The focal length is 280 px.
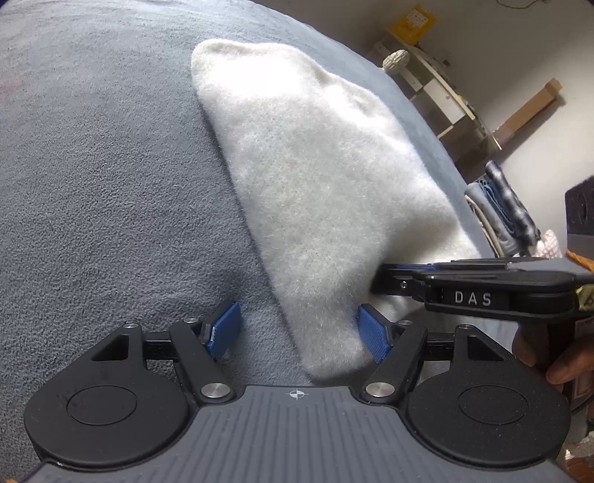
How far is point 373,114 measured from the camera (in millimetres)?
272

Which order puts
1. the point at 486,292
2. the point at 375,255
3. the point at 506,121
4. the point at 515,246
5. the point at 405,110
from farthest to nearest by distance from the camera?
the point at 506,121, the point at 405,110, the point at 515,246, the point at 375,255, the point at 486,292

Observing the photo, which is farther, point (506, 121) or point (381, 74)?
point (506, 121)

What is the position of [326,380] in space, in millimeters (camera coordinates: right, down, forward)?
(17, 79, 151)

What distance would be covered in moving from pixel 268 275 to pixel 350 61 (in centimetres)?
69.2

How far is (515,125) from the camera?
1138 mm

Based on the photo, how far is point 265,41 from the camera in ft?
1.207

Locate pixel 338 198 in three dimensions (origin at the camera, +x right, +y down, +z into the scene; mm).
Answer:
(24, -29, 162)

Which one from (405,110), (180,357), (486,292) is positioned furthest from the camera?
(405,110)

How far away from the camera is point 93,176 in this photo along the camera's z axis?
0.124 m

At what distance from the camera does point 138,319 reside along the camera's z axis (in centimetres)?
11.2

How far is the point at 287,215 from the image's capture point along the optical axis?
0.152m

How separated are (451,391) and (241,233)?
0.145m

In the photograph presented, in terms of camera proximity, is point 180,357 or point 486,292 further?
point 486,292

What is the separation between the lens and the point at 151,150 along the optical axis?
15.6 cm

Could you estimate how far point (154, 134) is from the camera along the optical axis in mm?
162

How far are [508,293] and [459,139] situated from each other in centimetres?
154.9

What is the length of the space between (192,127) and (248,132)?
56mm

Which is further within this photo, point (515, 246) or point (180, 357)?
point (515, 246)

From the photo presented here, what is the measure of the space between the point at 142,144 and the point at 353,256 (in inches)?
5.97

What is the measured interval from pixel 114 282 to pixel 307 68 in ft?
0.772

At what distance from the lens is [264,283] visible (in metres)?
0.166

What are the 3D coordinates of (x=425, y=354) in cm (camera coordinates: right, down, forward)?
(4.6, 3.9, 8.8)
